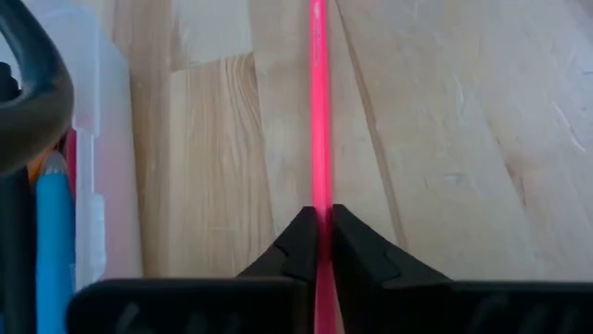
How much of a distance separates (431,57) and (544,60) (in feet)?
0.114

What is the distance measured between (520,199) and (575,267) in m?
0.022

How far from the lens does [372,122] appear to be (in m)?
0.101

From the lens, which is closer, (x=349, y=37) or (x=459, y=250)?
(x=459, y=250)

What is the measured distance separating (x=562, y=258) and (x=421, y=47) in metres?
0.077

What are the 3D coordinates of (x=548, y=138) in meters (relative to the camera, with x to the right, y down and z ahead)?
(0.076, -0.010, 0.090)

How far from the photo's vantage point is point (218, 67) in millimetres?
117

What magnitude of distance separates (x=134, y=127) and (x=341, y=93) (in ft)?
0.265

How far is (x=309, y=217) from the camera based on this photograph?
95mm

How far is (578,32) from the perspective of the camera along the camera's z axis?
9.7 centimetres

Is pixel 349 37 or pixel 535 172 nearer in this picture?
pixel 535 172

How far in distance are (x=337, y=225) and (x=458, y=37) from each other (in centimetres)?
7.8

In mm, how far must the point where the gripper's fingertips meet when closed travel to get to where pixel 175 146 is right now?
63

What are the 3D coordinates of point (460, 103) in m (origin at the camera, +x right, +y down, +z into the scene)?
(0.053, -0.022, 0.097)

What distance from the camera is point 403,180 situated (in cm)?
9.5

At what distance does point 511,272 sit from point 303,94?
85mm

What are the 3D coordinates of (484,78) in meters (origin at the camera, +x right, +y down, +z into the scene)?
(0.061, -0.030, 0.098)

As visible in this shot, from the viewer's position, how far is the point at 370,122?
0.332 feet

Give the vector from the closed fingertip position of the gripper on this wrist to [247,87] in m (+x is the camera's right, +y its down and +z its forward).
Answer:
(-0.029, -0.050, 0.003)

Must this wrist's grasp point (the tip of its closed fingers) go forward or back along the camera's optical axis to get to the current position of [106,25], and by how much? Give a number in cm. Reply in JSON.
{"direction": "forward", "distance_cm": 2.4}

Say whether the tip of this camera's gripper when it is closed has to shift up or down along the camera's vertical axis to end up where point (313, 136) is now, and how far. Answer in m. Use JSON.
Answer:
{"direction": "up", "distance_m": 0.031}

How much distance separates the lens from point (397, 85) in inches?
4.04

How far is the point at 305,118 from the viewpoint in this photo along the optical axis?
0.106 m

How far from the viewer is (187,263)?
0.100 metres
